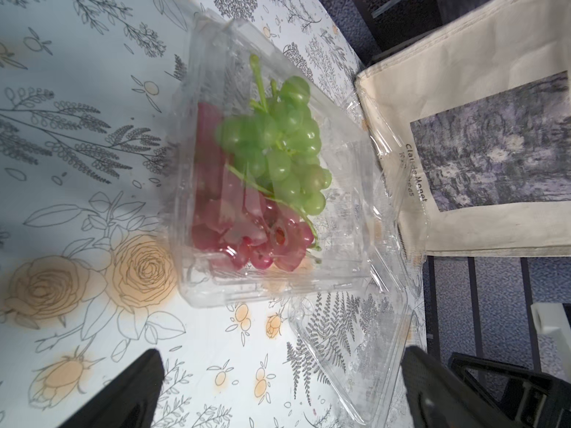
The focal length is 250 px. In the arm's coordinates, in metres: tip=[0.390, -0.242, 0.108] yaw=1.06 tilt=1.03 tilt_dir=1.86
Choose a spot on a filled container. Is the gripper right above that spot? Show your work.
Filled container: pixel (206, 292)
Where the gripper would land: (172, 326)
Gap right in the image ≈ 0.022 m
Gap up in the image ≈ 0.017 m
Image right, in the arm's axes = (cos(yaw), sin(yaw)) = (cos(1.06), sin(1.06)) = (0.489, 0.872)
Image up, in the arm's axes = (-sin(yaw), cos(yaw)) = (-0.872, 0.489)
Move = gap right × image right + gap up × image up = 0.022 × (0.489, 0.872) + 0.017 × (-0.872, 0.489) = (-0.004, 0.027) m
New position = tip + move = (0.390, -0.242) + (-0.004, 0.027) = (0.386, -0.215) m
Distance to move = √((-0.004)² + 0.027²) = 0.027 m
Lined up (within 0.02 m)? 0.027 ≥ 0.02, so no
